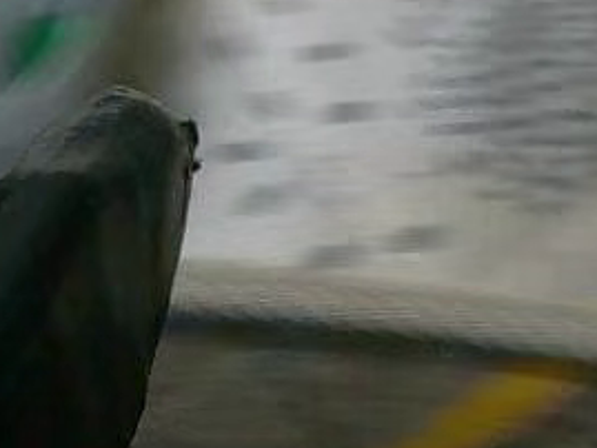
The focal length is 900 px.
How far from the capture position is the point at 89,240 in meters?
0.074

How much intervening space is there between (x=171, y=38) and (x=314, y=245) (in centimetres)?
6.0

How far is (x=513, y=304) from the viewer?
17.2 centimetres

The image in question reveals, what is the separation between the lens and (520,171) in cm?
18.3

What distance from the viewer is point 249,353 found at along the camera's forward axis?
190 millimetres

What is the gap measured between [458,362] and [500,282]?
0.018 meters

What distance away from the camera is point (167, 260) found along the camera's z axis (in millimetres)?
98

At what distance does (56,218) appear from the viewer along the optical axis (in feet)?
0.237

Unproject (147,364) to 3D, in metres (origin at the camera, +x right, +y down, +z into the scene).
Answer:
(-0.015, 0.014, 0.094)

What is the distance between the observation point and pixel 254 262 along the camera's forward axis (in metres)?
0.181

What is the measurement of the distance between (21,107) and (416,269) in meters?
0.083

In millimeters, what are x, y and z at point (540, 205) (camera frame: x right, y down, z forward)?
(48, -3, 179)

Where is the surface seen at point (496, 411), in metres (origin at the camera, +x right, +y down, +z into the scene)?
(0.040, 0.037, 0.185)

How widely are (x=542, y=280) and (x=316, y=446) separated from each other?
6.4 centimetres

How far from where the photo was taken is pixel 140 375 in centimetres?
9.2

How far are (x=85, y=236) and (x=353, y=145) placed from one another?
12.0 cm

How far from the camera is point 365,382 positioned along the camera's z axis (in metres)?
0.188
